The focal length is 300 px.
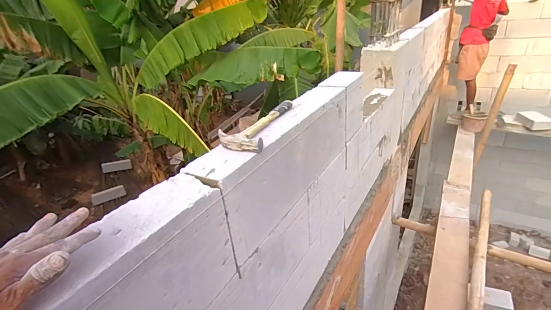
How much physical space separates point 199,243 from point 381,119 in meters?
1.237

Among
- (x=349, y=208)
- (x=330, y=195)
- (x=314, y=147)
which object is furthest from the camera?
(x=349, y=208)

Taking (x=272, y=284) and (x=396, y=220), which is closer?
(x=272, y=284)

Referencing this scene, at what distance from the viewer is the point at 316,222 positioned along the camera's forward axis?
3.003 ft

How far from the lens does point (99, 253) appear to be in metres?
0.372

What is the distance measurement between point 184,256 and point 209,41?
8.575ft

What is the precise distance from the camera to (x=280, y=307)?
2.595 feet

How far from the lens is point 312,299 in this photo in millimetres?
996

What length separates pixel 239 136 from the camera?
1.985 feet

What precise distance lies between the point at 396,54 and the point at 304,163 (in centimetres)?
113.5

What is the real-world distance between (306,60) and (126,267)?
83.84 inches

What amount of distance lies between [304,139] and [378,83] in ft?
3.652

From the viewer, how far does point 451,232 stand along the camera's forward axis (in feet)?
6.370

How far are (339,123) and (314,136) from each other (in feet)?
0.686

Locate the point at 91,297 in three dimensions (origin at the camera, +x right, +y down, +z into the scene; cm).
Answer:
(-20.8, 16.1, 34.2)

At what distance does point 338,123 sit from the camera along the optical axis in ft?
3.189

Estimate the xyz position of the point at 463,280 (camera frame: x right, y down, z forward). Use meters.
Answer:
(1.045, 0.699, 1.688)

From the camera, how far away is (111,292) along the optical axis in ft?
1.180

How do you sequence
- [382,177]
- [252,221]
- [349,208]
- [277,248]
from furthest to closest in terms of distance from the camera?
1. [382,177]
2. [349,208]
3. [277,248]
4. [252,221]

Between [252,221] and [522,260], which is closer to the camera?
[252,221]

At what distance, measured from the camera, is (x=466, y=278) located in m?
1.704

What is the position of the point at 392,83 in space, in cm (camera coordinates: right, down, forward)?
(64.0, -39.2, 166.2)

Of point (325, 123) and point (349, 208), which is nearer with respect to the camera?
point (325, 123)
